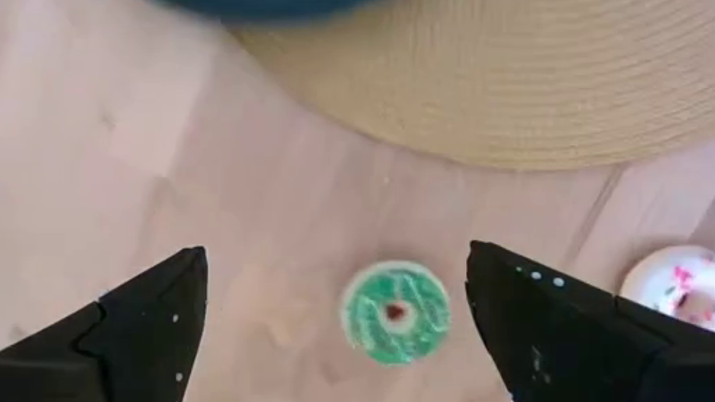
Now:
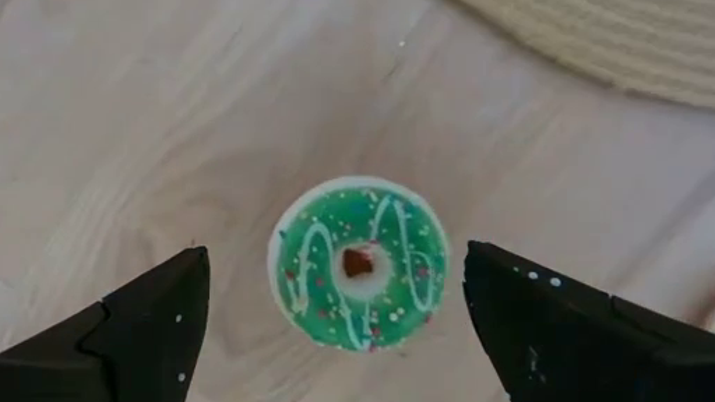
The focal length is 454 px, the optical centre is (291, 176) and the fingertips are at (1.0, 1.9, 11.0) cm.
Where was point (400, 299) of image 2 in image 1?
[424, 327]
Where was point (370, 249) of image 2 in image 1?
[400, 302]
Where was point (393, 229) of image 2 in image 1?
[408, 291]
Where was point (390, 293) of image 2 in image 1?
[417, 326]
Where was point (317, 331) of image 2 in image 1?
[382, 358]
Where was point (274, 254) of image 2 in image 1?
[345, 321]
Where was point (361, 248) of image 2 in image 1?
[394, 303]
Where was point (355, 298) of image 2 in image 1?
[398, 333]
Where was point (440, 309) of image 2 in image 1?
[450, 328]
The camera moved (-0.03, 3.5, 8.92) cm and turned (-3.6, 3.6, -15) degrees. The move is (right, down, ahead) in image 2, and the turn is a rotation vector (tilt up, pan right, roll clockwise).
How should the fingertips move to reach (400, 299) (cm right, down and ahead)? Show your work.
Same point in image 1: (424, 327)
Lens distortion: small
Without the rotation = (424, 327) rotated by (3.6, -3.6, 15) degrees = (353, 319)
Disparity in x = 353 − 400 = -47 px
Pixels from centre = 353 − 291 = 62 px
Depth = (focal length × move right − pixels from centre × move ahead) ÷ disparity = (454 × (-0.03) − 62 × 8.92) ÷ (-47) = (-13.62 − 553.04) ÷ (-47) = -566.66 ÷ (-47) = 12.1 cm
Right of the camera = (x − centre x) × depth ÷ focal length = (400 − 291) × 12.1 ÷ 454 = 2.9 cm
Down from the camera = (y − centre y) × depth ÷ focal length = (299 − 176) × 12.1 ÷ 454 = 3.3 cm
From the fingertips = (right, down, depth) − fingertips = (2.9, 3.3, 12.1) − (1.0, 1.9, 11.0) = (1.9, 1.4, 1.1) cm
Would the fingertips close on that exact spot? maybe
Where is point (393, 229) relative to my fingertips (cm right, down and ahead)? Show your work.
Same point in image 1: (408, 291)
Lens distortion: small
Without the rotation = (408, 291) rotated by (3.6, -3.6, 15) degrees = (348, 282)
Disparity in y = 282 − 229 = 53 px
Pixels from centre = 282 − 176 = 106 px
Depth = (focal length × move down − pixels from centre × move ahead) ÷ disparity = (454 × 3.5 − 106 × 8.92) ÷ 53 = (1589 − 945.52) ÷ 53 = 643.48 ÷ 53 = 12.1 cm
Right of the camera = (x − centre x) × depth ÷ focal length = (393 − 291) × 12.1 ÷ 454 = 2.7 cm
Down from the camera = (y − centre y) × depth ÷ focal length = (229 − 176) × 12.1 ÷ 454 = 1.4 cm
From the fingertips = (right, down, depth) − fingertips = (2.7, 1.4, 12.1) − (1.0, 1.9, 11.0) = (1.7, -0.5, 1.1) cm
Would the fingertips close on that exact spot? maybe
